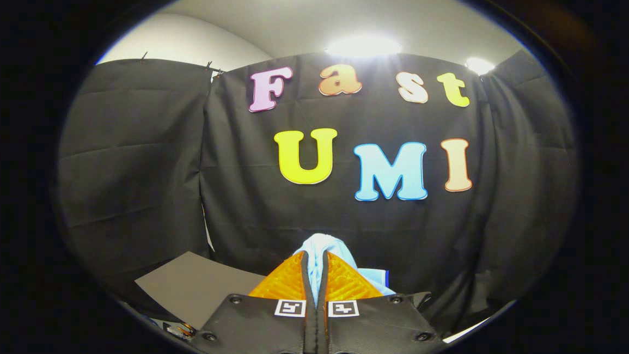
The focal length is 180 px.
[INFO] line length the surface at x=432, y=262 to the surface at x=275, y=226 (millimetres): 925
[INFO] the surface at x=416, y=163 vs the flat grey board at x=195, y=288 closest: flat grey board at x=195, y=288
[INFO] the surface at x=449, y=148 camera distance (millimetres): 688
